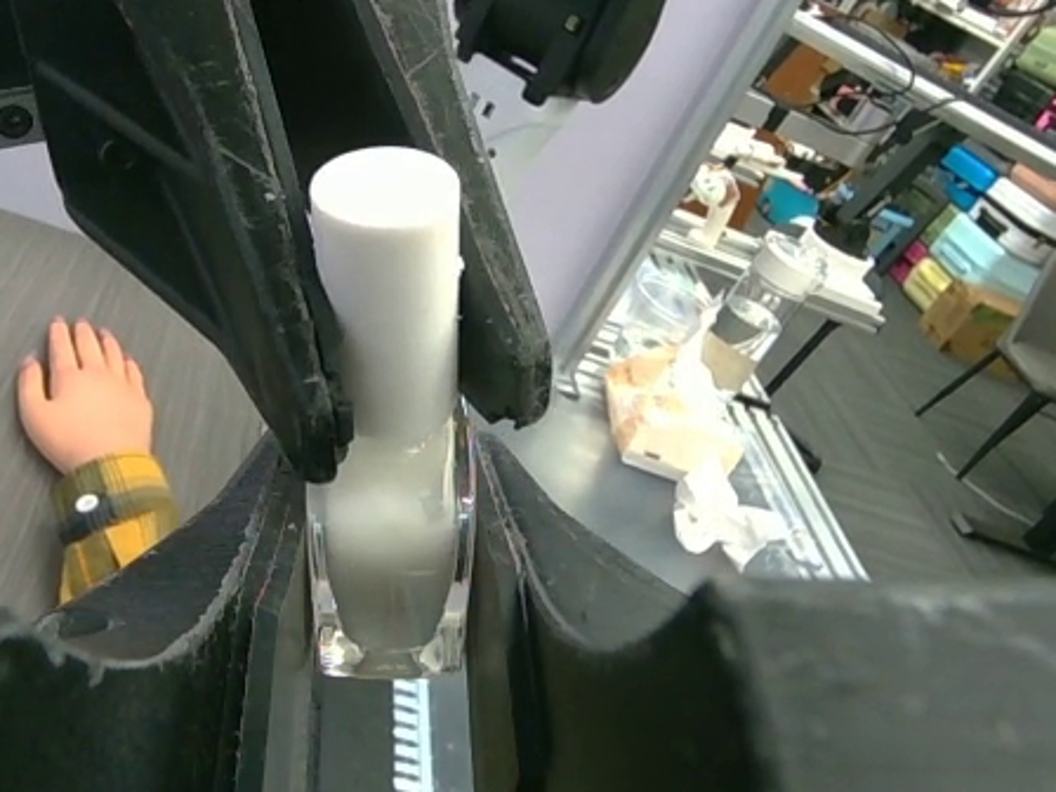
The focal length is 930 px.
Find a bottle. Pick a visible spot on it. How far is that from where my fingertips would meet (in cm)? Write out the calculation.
Where the fingertips would meet: at (386, 441), depth ≈ 14.9 cm
Bottle: at (786, 274), depth ≈ 92.5 cm
Ahead = object depth − fingertip depth = 92.5 − 14.9 = 77.6 cm
Right of the fingertips ≈ 38.3 cm
Down from the fingertips ≈ -7.2 cm
Total distance = √(ahead² + right² + down²) = √(77.6² + 38.3² + (-7.2)²) = 86.8 cm
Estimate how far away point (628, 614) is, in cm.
7.4
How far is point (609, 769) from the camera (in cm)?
5.2
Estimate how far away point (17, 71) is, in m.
0.15
